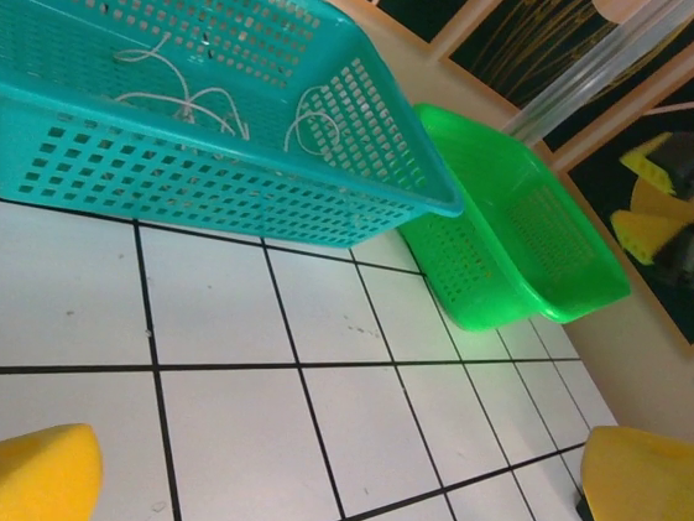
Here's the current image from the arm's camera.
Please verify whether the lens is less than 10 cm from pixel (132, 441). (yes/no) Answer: No
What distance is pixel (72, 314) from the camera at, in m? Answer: 0.247
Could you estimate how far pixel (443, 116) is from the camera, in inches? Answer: 21.4
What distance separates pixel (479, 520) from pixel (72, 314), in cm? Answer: 31.0
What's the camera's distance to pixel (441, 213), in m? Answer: 0.369
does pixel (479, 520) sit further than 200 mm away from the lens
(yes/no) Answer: Yes
